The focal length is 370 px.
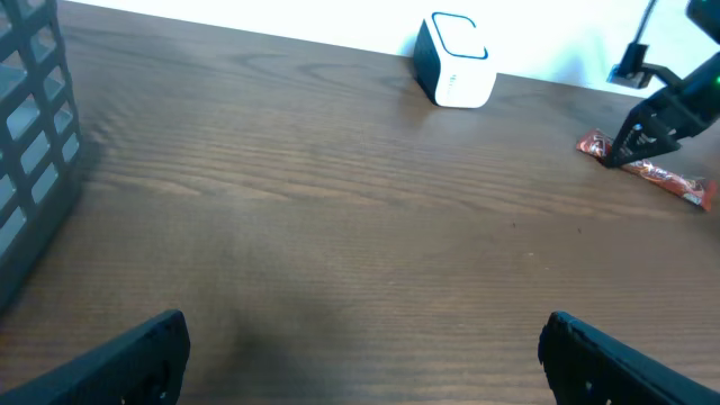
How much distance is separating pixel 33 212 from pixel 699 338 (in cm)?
49.6

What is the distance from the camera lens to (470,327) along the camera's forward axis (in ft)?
0.88

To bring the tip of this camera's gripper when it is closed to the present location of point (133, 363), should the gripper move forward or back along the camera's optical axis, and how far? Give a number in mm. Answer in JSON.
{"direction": "back", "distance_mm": 19}

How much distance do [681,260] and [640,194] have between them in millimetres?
108

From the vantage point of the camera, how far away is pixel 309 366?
224 mm

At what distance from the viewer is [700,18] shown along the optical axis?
16.89 inches

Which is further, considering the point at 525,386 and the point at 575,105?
the point at 575,105

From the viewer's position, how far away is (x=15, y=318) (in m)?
0.21

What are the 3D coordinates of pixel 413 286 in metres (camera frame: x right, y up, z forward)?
(0.039, -0.064, 0.283)

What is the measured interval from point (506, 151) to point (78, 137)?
0.43 metres

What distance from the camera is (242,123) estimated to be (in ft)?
1.25

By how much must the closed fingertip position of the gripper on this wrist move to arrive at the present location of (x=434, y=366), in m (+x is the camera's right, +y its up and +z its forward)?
(0.049, -0.074, 0.146)

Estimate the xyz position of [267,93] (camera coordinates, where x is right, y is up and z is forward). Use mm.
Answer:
(-113, 130, 433)

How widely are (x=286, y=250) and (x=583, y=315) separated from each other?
0.814ft

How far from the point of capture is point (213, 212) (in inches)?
11.48

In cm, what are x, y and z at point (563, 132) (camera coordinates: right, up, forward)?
(29.5, 10.5, 53.5)

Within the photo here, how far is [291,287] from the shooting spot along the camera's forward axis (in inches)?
10.21

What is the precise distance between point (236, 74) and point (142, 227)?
253 millimetres

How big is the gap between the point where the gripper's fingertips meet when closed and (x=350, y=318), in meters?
0.16

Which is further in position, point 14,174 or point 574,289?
point 574,289

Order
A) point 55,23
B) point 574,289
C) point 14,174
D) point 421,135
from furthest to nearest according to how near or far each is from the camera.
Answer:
point 421,135 → point 574,289 → point 55,23 → point 14,174

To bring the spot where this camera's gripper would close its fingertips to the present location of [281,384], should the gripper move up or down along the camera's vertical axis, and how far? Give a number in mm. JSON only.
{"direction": "down", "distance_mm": 72}

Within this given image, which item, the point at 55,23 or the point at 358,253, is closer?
the point at 55,23

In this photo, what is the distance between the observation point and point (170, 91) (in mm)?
394

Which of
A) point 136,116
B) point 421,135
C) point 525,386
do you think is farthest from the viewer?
point 421,135

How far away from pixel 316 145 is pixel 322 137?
0.02 m

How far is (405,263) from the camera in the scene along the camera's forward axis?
297mm
